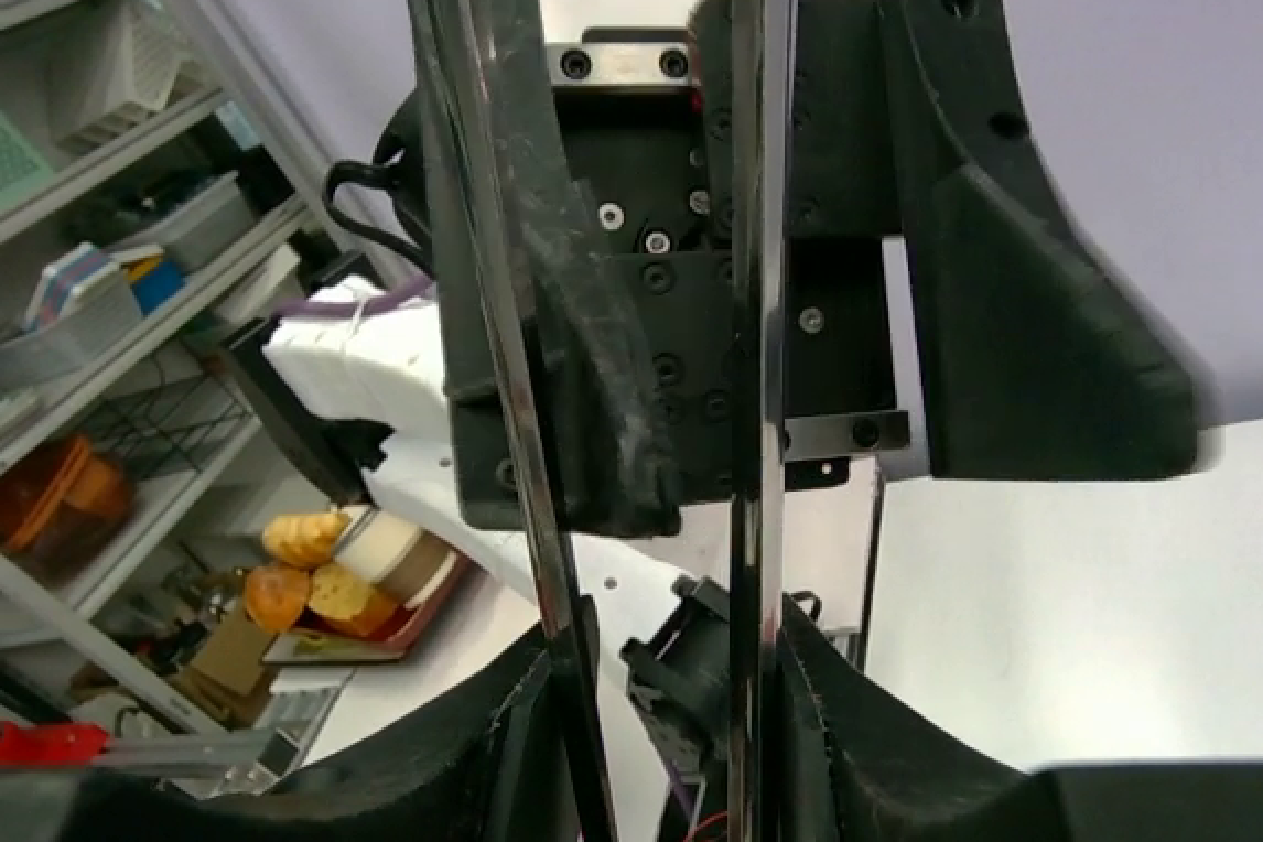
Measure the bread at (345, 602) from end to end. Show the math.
Physical size ≈ 6.9 cm
Opposite edges: (314, 581), (382, 626)
Size in pixels = √((382 - 314)² + (626 - 581)²) = 82 px
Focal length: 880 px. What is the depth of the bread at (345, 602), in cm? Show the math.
Distance from the camera = focal length · physical size / size in pixels = 880 · 6.9 / 82 = 74.0 cm
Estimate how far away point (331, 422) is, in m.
0.479
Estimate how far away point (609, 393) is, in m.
0.112
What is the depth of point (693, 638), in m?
0.453
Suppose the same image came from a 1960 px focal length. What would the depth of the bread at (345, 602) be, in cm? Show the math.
Distance from the camera = focal length · physical size / size in pixels = 1960 · 6.9 / 82 = 164.9 cm
